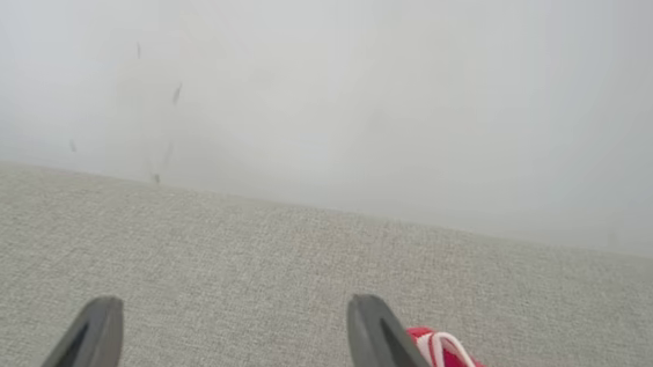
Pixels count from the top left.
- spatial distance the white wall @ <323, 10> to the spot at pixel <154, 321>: 0.288 m.
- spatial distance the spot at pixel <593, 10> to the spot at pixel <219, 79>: 0.275 m.
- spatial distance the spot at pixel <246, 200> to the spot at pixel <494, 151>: 0.224 m.
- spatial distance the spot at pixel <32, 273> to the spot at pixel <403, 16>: 0.311 m.
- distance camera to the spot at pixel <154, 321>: 0.235 m.
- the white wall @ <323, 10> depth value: 0.442 m.
